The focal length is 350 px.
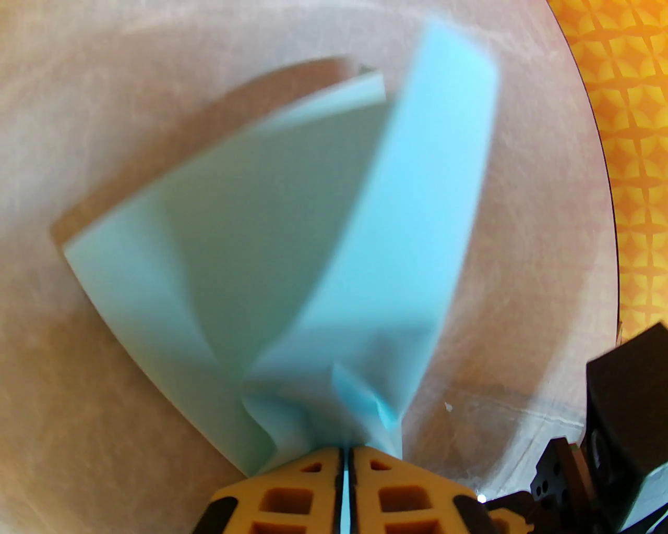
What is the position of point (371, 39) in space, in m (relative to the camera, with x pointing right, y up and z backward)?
(0.012, 0.079, -0.094)

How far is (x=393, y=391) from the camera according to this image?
0.102m

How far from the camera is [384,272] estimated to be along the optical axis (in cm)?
9.7

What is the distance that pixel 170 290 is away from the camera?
6.5 centimetres

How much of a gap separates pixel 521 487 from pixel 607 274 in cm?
27.3

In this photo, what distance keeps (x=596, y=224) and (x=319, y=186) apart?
1.080 feet

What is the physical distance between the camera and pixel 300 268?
81 millimetres

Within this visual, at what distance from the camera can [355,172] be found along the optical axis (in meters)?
0.090

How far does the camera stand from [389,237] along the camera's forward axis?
9.8 cm

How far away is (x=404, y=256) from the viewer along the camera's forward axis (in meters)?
0.103

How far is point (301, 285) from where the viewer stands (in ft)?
0.267

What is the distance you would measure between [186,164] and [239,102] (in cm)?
2.0

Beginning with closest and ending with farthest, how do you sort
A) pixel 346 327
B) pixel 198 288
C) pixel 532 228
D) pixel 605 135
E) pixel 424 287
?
pixel 198 288 → pixel 346 327 → pixel 424 287 → pixel 532 228 → pixel 605 135

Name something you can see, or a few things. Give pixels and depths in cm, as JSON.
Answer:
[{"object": "table", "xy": [532, 261], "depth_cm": 16.3}, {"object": "light-blue paper", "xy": [323, 235], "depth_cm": 8.4}]

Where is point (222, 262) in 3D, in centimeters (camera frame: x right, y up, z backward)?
(-2.4, 0.4, -7.1)

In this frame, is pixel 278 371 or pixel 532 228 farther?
pixel 532 228

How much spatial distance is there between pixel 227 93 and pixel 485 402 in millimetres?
155

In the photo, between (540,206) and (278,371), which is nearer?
(278,371)
